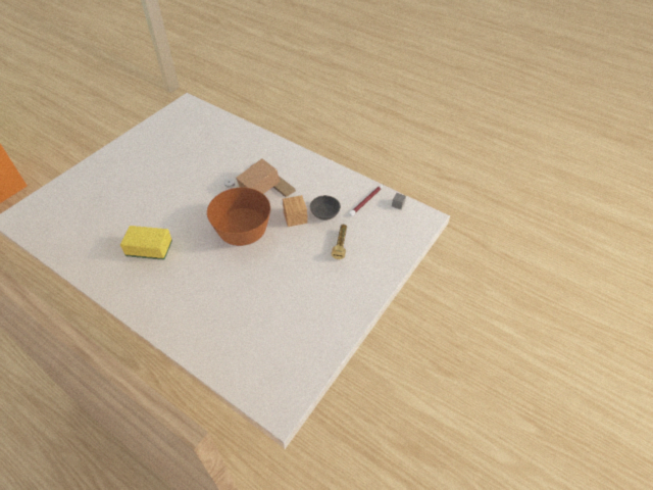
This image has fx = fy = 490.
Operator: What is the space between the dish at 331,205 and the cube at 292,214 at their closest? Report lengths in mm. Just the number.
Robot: 12
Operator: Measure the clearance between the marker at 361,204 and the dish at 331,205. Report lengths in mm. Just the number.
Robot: 22
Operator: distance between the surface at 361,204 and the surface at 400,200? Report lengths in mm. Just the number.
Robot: 88
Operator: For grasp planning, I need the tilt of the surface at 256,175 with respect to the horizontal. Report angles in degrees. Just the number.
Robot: 8
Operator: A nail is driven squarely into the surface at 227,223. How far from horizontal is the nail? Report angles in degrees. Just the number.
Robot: 90
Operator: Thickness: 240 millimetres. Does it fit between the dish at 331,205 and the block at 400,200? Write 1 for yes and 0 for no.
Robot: 0
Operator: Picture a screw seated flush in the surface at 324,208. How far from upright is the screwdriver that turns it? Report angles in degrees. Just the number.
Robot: 2
